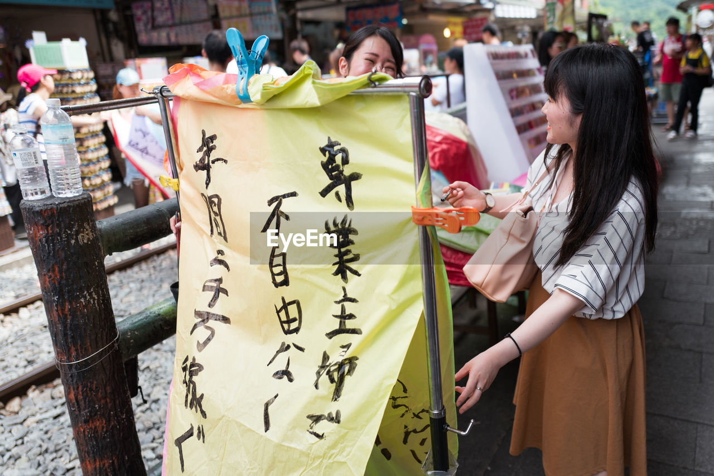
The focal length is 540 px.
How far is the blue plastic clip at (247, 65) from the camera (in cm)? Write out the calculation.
Edges: (263, 35), (246, 103)
True size ≈ 19.9 cm
Size in the image = √((263 − 246)² + (103 − 35)²) = 70 px
Depth = focal length × true size ÷ size in the image = 540 × 19.9 ÷ 70 = 153.5 cm
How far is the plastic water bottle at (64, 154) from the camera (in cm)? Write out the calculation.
Edges: (52, 98), (69, 196)
True size ≈ 34.5 cm
Size in the image = √((69 − 52)² + (196 − 98)²) = 99 px
Depth = focal length × true size ÷ size in the image = 540 × 34.5 ÷ 99 = 188.2 cm
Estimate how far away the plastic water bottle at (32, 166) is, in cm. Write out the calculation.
Edges: (19, 123), (37, 199)
True size ≈ 27.8 cm
Size in the image = √((37 − 19)² + (199 − 123)²) = 78 px
Depth = focal length × true size ÷ size in the image = 540 × 27.8 ÷ 78 = 192.5 cm
